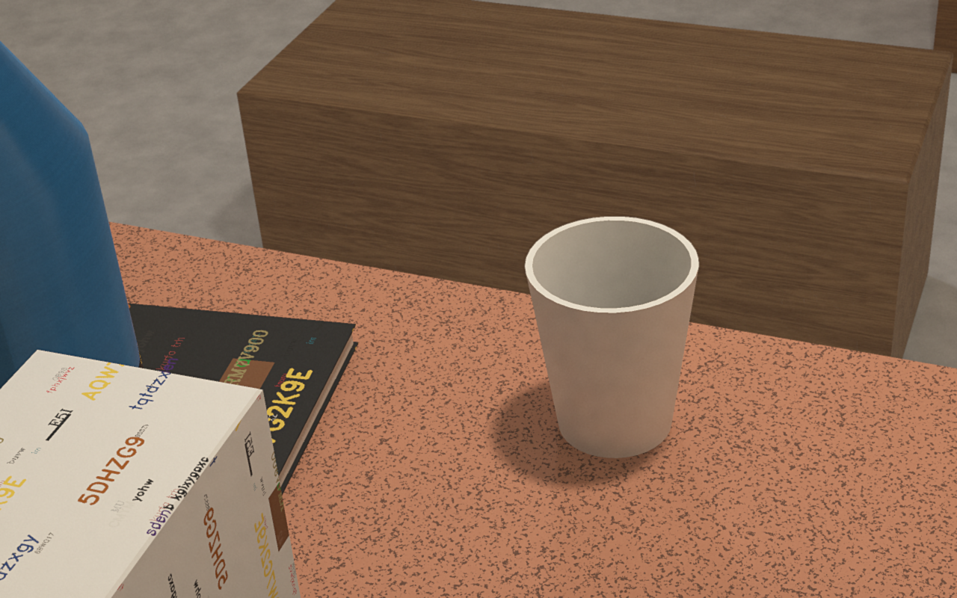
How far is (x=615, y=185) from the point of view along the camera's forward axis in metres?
1.79

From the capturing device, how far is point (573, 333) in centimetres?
64.3

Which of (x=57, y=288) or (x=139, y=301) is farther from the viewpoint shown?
(x=139, y=301)

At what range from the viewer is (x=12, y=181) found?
1.410 ft

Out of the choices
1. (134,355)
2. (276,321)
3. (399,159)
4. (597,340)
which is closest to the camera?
(134,355)

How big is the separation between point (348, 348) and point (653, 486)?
0.17m

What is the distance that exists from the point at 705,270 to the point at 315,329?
1.11 m

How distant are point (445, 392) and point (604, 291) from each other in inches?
3.56

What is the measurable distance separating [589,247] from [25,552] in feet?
1.24

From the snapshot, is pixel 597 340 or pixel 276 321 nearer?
pixel 597 340

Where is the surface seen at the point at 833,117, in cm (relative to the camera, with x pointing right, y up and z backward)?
(39.6, 20.2, -177.2)

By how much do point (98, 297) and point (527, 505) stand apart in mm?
254

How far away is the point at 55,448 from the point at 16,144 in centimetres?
9.6

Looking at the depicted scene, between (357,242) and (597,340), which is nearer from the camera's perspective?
(597,340)

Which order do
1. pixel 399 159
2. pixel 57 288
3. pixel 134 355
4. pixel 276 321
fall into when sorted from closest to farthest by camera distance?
pixel 57 288
pixel 134 355
pixel 276 321
pixel 399 159

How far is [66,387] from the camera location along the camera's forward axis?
401 mm

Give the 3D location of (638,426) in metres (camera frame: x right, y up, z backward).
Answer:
(0.068, -0.054, -0.675)

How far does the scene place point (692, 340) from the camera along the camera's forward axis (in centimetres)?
75.2

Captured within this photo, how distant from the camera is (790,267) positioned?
5.794ft

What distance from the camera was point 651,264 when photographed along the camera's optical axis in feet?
2.26

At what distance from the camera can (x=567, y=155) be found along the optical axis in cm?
179.5

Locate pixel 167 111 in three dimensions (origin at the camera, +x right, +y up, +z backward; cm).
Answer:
(-50.8, 30.7, -259.2)

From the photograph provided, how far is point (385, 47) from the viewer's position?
1.99 m
